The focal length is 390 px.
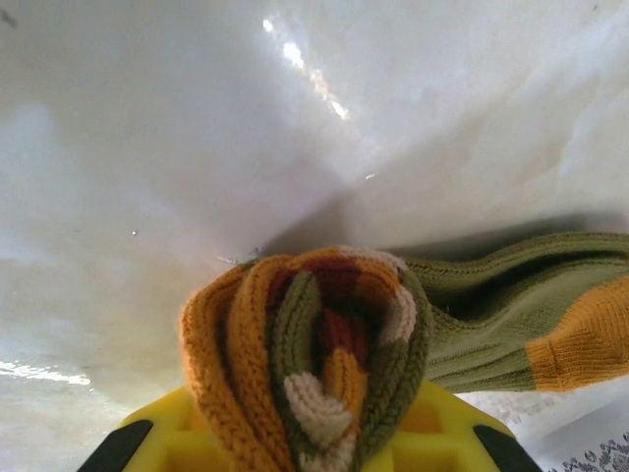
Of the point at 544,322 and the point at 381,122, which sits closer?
the point at 381,122

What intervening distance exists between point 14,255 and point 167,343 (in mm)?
40

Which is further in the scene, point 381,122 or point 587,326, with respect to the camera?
point 587,326

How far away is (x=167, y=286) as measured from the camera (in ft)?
0.25

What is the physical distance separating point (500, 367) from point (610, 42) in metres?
0.11

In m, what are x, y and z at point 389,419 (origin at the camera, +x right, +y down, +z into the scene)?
(0.014, 0.030, 0.064)

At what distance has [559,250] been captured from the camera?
0.349 feet

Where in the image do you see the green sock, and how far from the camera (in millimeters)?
(482, 305), 111 millimeters

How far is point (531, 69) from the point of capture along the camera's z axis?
0.07 m

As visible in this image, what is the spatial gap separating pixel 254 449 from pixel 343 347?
23 mm

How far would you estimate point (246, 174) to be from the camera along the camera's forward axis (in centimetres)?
6.5

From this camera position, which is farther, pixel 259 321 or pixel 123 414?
pixel 123 414

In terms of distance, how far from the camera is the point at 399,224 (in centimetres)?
8.8

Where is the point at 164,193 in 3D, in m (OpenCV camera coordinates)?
(-0.023, -0.007, 0.062)

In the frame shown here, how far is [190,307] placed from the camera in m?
0.07

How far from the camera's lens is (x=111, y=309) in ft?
0.25

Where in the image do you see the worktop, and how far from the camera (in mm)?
(197,147), 58 mm

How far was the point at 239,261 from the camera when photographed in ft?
0.26
